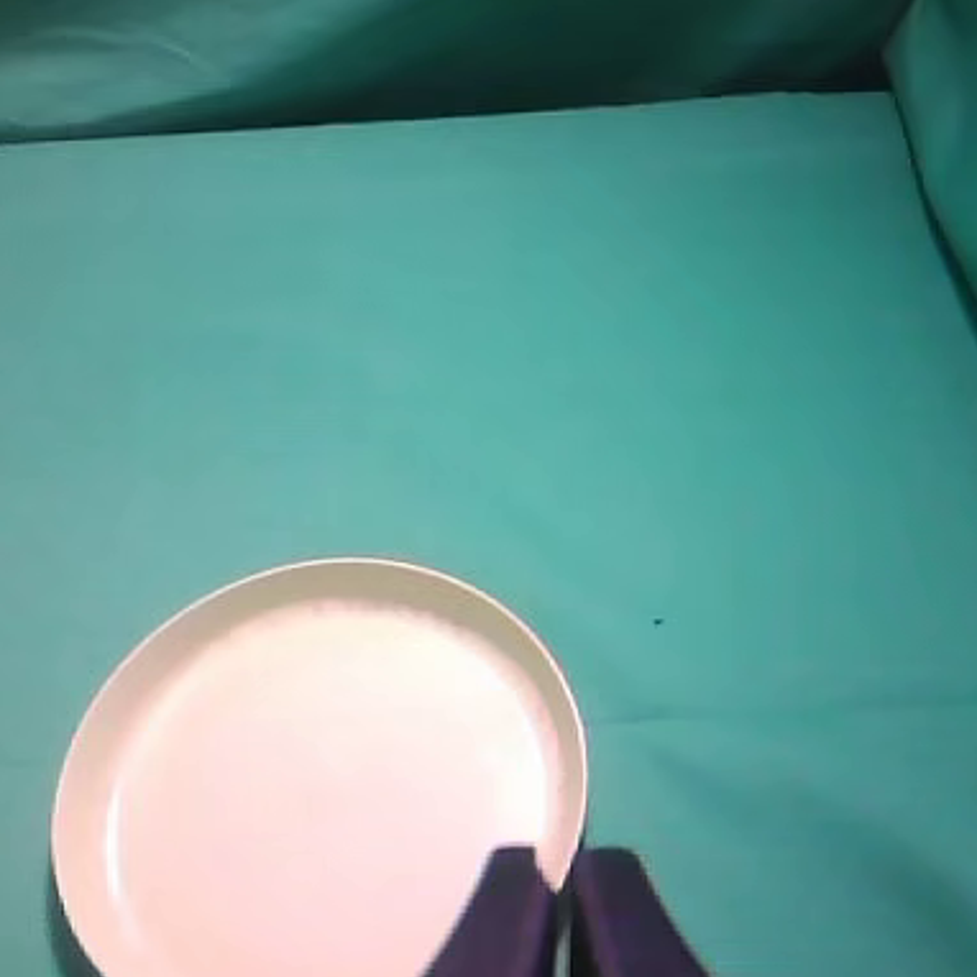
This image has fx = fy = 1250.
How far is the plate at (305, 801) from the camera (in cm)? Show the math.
Physical span: about 18.7 cm
Opposite edges: (96, 971), (522, 623)
Span in the image = sqrt((522 - 96)^2 + (971 - 623)^2) = 550 px
Distance = focal length * physical span / span in the image = 1250 * 18.7 / 550 = 42.5 cm
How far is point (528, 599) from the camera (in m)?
0.51
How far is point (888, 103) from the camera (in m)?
0.64
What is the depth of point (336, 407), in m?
0.56
